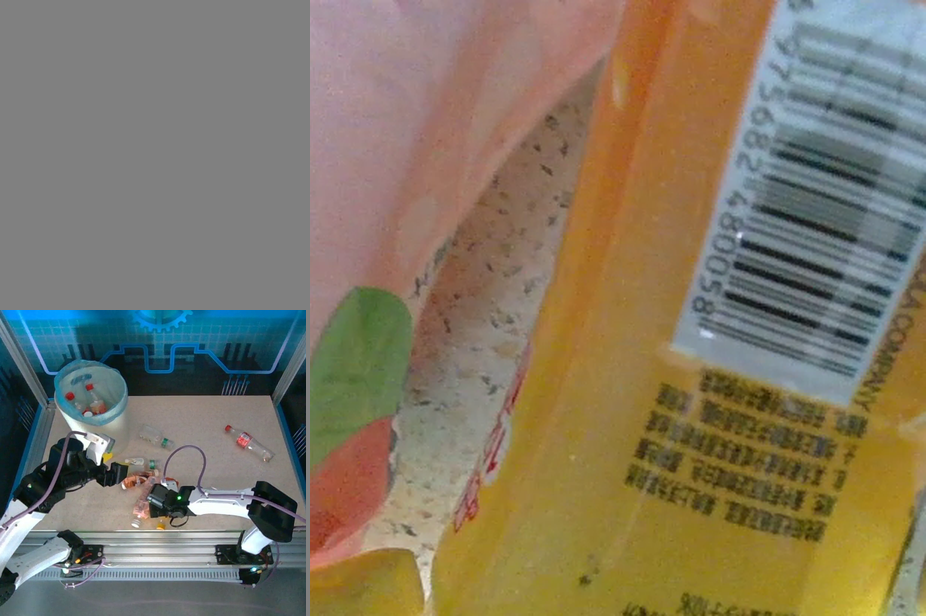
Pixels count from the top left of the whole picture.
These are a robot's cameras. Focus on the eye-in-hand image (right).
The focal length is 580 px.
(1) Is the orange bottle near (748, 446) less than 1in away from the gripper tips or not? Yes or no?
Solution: no
